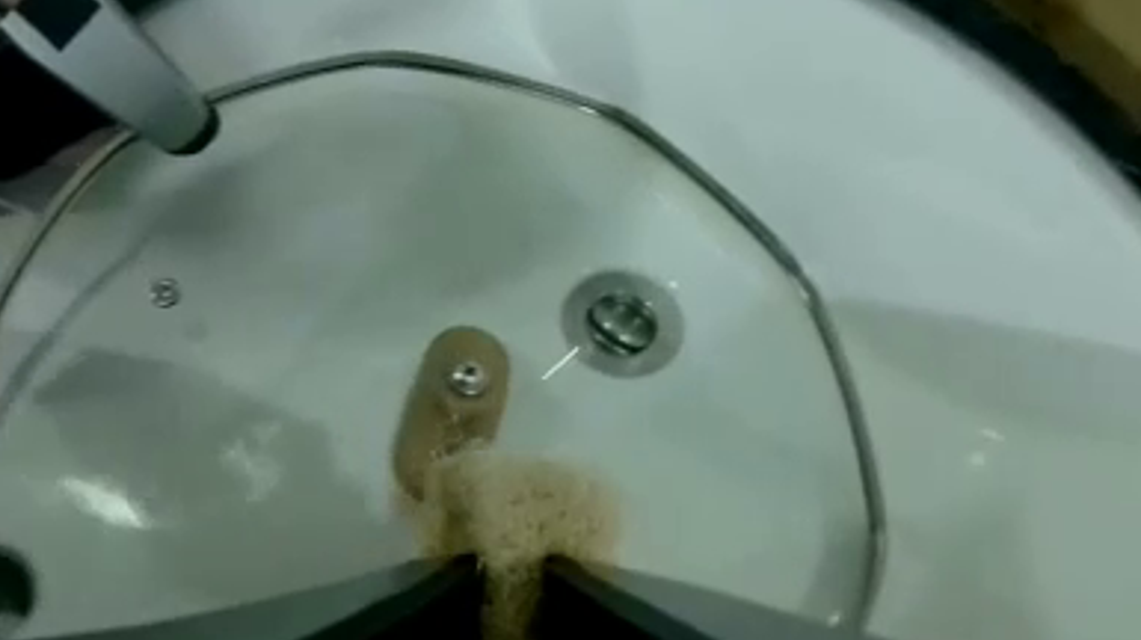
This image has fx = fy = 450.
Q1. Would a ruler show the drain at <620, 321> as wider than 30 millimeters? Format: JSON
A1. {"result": true}

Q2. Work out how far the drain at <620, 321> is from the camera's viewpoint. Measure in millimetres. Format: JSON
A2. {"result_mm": 216}

